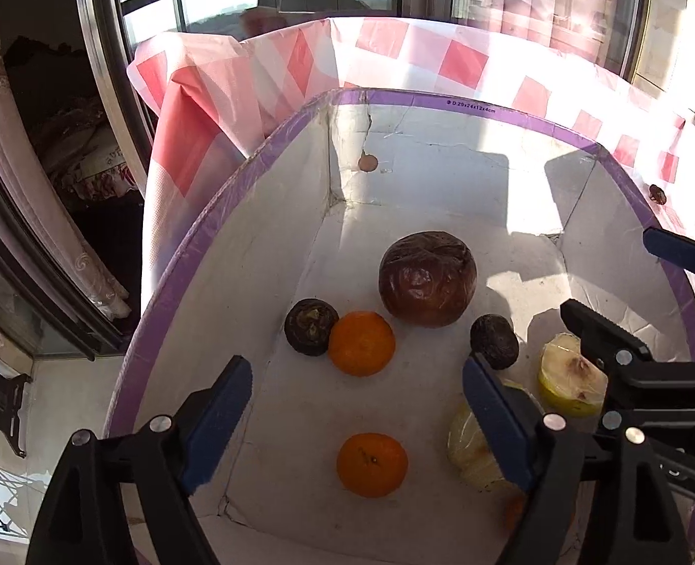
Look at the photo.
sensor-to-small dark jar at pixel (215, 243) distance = Not in view.
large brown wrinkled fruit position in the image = (427, 278)
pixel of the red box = Red box not visible.
